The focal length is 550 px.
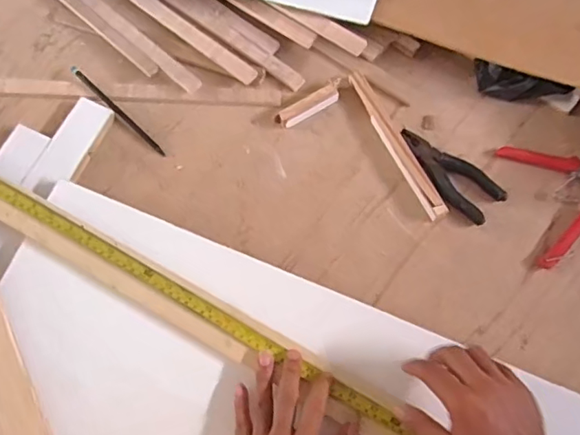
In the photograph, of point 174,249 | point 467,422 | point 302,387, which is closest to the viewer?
point 467,422

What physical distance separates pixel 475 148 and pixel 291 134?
0.235 m

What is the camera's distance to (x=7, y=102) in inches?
28.45

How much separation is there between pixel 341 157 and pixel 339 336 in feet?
0.734

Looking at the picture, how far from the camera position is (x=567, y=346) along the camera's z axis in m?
0.623

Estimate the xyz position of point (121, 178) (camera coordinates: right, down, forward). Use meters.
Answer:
(-0.210, -0.048, 0.687)

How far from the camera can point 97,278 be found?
607mm

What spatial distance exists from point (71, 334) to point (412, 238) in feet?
1.321

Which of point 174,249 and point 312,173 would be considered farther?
point 312,173

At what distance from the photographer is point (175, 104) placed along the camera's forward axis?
0.717m

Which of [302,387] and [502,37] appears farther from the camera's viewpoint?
[502,37]

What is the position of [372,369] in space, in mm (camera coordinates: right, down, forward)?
(91, 168, 609)

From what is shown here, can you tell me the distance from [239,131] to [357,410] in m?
0.365

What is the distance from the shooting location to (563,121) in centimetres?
71.7

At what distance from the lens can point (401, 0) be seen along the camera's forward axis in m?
0.703

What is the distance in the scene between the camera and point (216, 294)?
628 mm

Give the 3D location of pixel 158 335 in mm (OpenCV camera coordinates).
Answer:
(-142, 127, 597)

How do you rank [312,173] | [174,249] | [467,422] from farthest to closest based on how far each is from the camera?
1. [312,173]
2. [174,249]
3. [467,422]

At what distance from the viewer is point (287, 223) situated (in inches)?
26.41

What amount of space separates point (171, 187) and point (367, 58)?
12.04 inches

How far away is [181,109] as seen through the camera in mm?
716

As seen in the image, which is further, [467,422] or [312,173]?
[312,173]

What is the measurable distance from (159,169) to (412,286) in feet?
1.123
